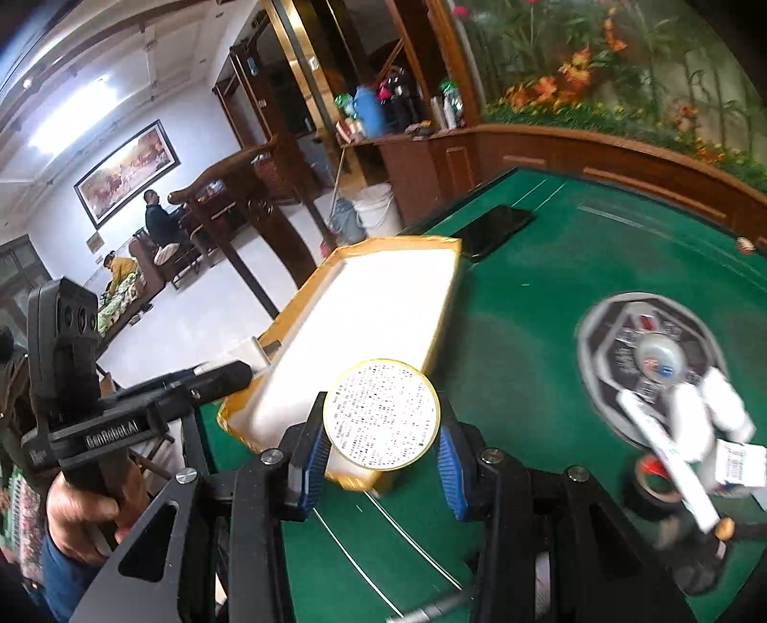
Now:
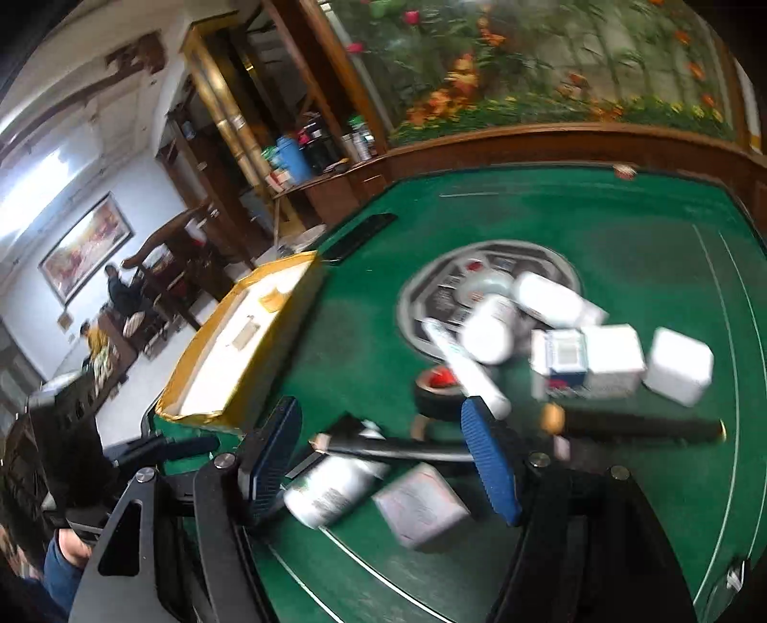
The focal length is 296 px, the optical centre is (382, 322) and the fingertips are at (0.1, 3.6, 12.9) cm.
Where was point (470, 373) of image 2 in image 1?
[690, 481]
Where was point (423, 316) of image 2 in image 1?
[608, 377]
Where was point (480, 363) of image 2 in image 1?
[688, 463]
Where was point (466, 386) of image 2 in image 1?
[688, 498]
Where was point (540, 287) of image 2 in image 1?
[722, 387]
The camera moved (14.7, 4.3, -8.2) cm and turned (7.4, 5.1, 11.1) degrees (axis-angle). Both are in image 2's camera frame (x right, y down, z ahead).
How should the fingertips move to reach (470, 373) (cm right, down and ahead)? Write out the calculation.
Same point in image 1: (690, 481)
Lens distortion: too large to triangulate
Depth ≈ 17.6 cm
Right of the camera ≈ 5.5 cm
Down from the camera ≈ 3.1 cm
From the fingertips = (right, down, depth) − fingertips = (5.5, 3.1, 17.6) − (0.1, 3.6, 12.9) = (5.4, -0.5, 4.7) cm
Between the fingers? no
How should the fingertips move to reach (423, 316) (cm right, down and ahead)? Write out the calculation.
Same point in image 1: (608, 377)
Lens distortion: too large to triangulate
Depth ≈ 29.3 cm
Right of the camera = (x − centre x) × depth ÷ focal length = (423 − 382) × 29.3 ÷ 296 = 4.1 cm
Down from the camera = (y − centre y) × depth ÷ focal length = (316 − 322) × 29.3 ÷ 296 = -0.6 cm
From the fingertips = (right, down, depth) − fingertips = (4.1, -0.6, 29.3) − (0.1, 3.6, 12.9) = (4.0, -4.2, 16.4) cm
Between the fingers? no
